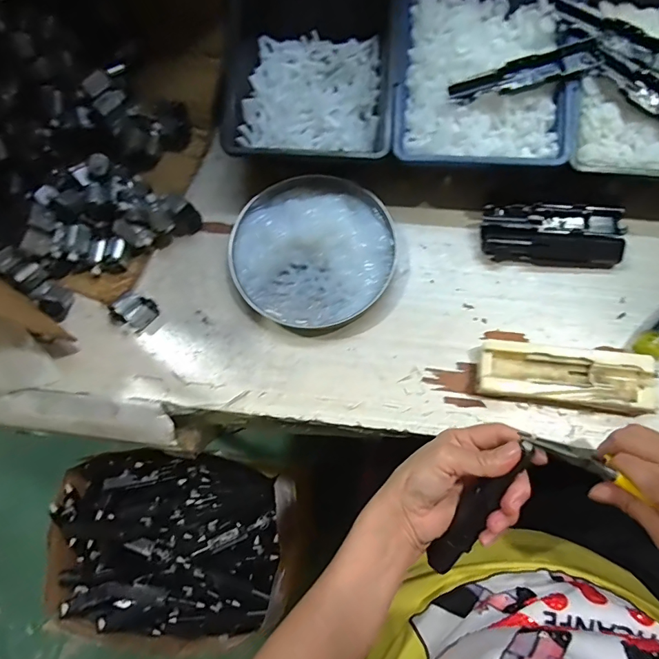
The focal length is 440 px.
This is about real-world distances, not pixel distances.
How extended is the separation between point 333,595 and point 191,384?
8.13 inches

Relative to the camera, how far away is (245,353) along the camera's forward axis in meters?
0.39

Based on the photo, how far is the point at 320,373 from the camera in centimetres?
38.2

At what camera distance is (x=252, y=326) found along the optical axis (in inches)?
15.65

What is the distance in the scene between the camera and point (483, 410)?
0.36 m

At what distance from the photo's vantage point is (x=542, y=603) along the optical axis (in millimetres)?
266

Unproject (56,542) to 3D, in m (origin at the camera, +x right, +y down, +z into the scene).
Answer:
(-0.374, 0.295, 0.613)

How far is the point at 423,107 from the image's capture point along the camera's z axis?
386 mm

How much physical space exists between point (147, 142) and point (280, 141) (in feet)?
0.40

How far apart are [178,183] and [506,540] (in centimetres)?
45.6

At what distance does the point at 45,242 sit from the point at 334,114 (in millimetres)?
272

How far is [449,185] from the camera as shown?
0.41 metres

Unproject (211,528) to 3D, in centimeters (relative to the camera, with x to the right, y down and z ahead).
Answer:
(-16.4, 28.1, 60.9)

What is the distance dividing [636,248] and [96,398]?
491 mm

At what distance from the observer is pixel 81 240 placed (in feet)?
1.33

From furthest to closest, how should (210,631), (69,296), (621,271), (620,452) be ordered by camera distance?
1. (210,631)
2. (69,296)
3. (621,271)
4. (620,452)

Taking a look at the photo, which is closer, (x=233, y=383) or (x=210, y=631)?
(x=233, y=383)

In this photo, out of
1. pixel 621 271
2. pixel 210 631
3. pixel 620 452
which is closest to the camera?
pixel 620 452

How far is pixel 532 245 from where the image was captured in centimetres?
38.3

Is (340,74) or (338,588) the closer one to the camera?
(338,588)

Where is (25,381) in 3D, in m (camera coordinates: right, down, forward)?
(-0.260, 0.047, 0.399)

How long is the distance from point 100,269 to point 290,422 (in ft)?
0.72

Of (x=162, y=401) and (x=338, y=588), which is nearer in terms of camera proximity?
(x=338, y=588)
